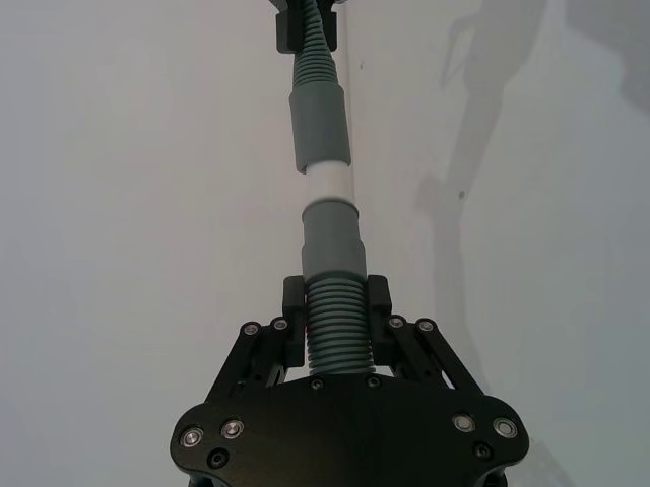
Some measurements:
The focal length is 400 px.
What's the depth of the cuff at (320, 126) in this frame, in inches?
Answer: I'd say 6.9 inches.
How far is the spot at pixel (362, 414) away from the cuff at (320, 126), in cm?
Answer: That's roughly 12.1 centimeters.
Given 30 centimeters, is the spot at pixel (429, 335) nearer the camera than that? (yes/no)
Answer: Yes
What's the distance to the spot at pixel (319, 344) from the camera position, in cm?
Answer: Estimated at 14.9 centimeters.
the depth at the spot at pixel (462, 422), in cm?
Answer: It's about 10.5 centimeters away.
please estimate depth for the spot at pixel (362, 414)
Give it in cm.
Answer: Roughly 10.4 centimeters.
